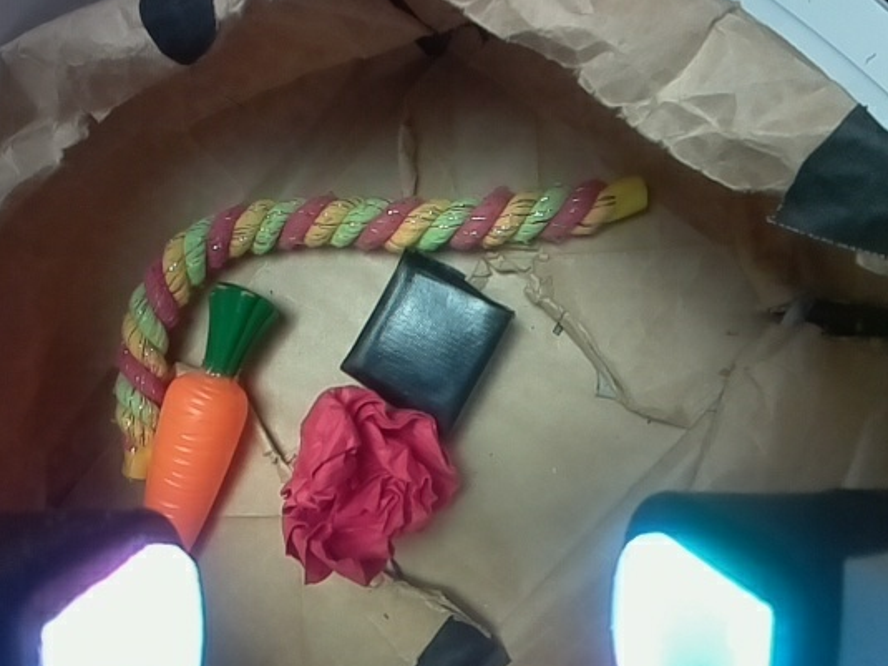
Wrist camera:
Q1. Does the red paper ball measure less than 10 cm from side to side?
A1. Yes

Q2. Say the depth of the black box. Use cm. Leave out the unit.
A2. 17.8

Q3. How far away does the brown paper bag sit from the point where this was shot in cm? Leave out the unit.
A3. 9.2

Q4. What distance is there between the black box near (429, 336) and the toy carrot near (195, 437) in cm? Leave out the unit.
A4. 8.8

